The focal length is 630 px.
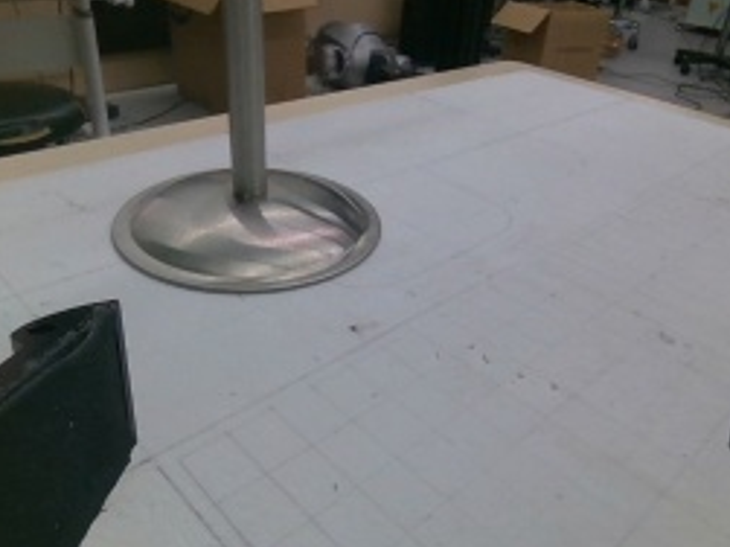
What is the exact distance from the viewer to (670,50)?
3580mm

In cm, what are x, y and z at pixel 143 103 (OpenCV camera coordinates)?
(-81.5, -62.8, 233.9)

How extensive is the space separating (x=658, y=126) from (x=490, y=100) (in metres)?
0.17

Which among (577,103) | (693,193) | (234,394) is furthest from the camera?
(577,103)

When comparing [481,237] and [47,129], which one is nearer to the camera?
[481,237]

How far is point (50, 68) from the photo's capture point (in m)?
1.67

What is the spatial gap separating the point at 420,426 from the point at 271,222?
162 mm

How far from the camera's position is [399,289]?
31.9 cm

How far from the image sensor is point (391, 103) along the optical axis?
0.61 m

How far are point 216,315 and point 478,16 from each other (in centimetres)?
259.6

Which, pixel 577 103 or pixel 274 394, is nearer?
pixel 274 394

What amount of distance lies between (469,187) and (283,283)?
7.26 inches

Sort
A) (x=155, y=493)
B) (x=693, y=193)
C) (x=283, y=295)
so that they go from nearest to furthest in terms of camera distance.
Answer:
(x=155, y=493)
(x=283, y=295)
(x=693, y=193)

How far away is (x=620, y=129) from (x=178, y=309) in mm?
476

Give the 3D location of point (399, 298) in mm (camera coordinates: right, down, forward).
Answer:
(17, 12, 311)

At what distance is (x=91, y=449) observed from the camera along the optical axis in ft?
0.26

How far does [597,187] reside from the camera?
0.46 m

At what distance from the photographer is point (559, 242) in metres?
0.38

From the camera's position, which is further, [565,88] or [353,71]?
[353,71]

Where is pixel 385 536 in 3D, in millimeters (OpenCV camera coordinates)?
(6, 81, 191)

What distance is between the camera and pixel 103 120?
68.98 inches

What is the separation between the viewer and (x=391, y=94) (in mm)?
639

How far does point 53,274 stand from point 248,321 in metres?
0.10
